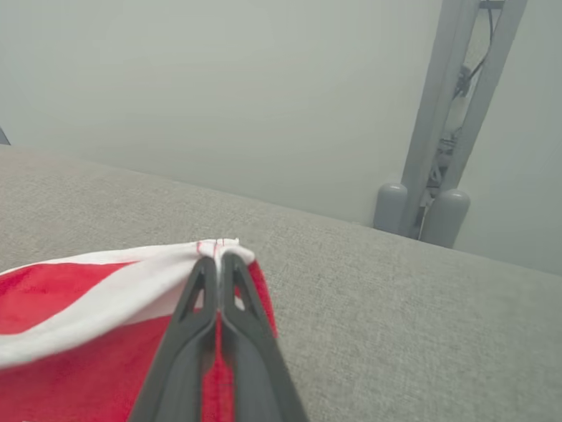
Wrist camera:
From the viewpoint of this photo, the spot at (401,36) is 441 mm away.
The spot at (103,93) is at a depth of 642 mm.
Between the spot at (396,173) and the spot at (385,243), the greater distance from the camera belongs to the spot at (396,173).
Measured from the camera, the spot at (551,384) is 183 mm away.
